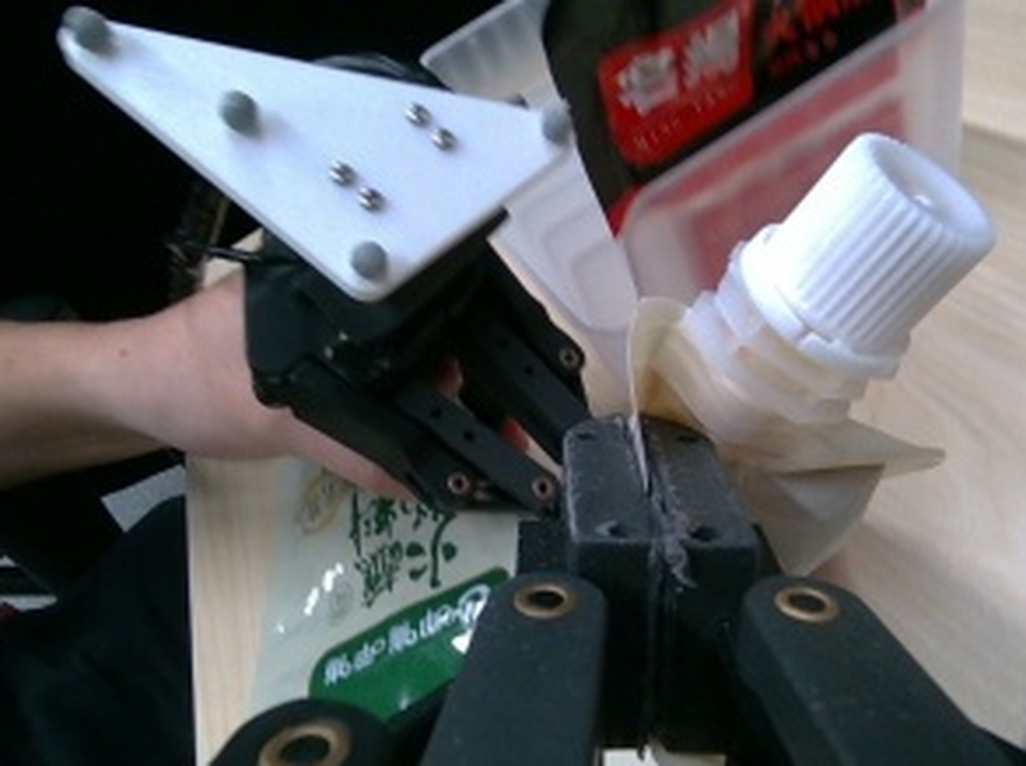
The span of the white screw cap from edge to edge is 19 mm.
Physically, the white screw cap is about 27 mm in length.
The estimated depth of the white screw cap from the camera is 82 mm.
